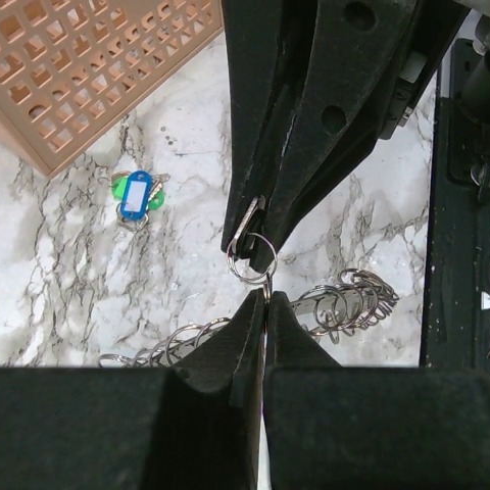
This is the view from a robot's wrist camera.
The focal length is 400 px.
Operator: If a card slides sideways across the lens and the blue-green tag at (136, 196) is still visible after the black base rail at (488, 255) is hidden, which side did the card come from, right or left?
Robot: right
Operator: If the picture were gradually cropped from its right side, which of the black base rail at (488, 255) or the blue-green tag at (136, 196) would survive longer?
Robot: the blue-green tag
